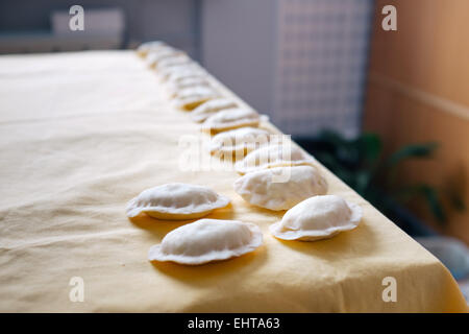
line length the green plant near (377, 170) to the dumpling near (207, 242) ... 961 millimeters
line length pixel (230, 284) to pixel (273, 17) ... 1081 millimeters
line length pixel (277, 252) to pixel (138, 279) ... 121 millimeters
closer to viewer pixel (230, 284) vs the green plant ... pixel (230, 284)
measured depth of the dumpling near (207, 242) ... 638 millimeters
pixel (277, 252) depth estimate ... 648 millimeters
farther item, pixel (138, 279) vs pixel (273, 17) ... pixel (273, 17)
